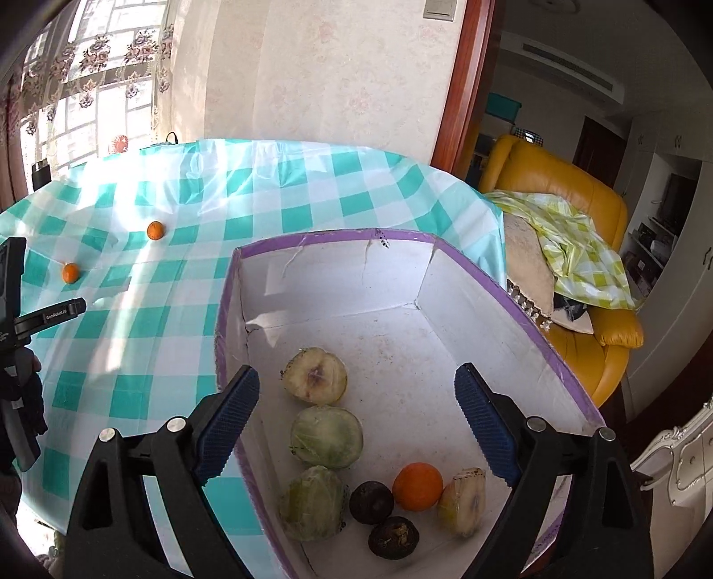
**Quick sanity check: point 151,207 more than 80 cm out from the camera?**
No

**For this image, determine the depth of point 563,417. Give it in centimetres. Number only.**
17.9

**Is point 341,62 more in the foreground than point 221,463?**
No

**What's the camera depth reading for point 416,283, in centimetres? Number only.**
37.0

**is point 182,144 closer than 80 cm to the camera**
Yes

